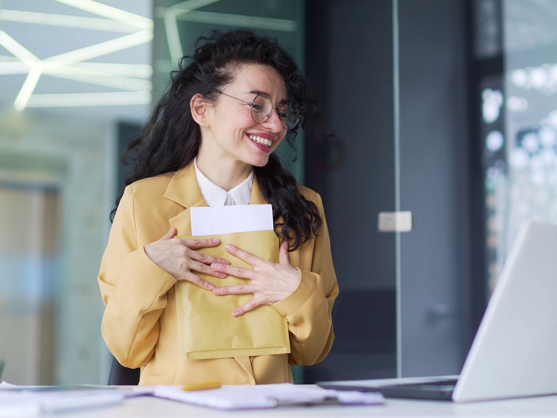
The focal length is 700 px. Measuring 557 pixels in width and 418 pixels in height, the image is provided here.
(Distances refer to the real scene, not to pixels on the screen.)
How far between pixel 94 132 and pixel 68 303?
140 cm

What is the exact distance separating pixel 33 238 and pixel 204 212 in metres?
4.60

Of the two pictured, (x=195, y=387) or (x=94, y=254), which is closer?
(x=195, y=387)

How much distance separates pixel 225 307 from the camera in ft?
5.10

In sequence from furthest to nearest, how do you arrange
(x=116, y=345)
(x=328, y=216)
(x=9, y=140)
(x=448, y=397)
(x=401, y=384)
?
1. (x=9, y=140)
2. (x=328, y=216)
3. (x=116, y=345)
4. (x=401, y=384)
5. (x=448, y=397)

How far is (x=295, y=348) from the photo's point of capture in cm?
170

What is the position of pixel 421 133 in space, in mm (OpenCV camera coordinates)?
(683, -359, 3317)

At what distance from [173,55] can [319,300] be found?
2715 millimetres

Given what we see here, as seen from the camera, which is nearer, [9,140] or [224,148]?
[224,148]

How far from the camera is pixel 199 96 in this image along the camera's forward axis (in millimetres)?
1851

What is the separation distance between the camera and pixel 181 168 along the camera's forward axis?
1.89 m

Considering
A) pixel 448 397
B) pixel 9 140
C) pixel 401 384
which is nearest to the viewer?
pixel 448 397

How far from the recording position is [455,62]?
11.2ft

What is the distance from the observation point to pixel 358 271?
365 centimetres

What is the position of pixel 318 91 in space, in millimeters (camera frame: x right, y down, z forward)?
(225, -656, 3897)

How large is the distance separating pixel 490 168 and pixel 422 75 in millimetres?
563

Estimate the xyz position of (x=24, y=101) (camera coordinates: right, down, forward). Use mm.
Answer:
(-1581, -671, 4411)

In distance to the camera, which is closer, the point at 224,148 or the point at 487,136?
the point at 224,148

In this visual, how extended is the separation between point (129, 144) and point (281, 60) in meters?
0.52

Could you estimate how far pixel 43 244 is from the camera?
19.2 feet

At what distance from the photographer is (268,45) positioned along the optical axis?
187cm

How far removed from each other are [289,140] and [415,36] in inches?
60.5

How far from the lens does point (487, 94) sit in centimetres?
340
